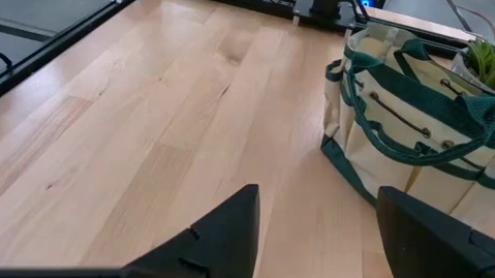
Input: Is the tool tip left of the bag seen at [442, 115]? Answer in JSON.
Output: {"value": true}
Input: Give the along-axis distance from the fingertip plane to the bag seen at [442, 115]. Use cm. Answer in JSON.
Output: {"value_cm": 15.3}
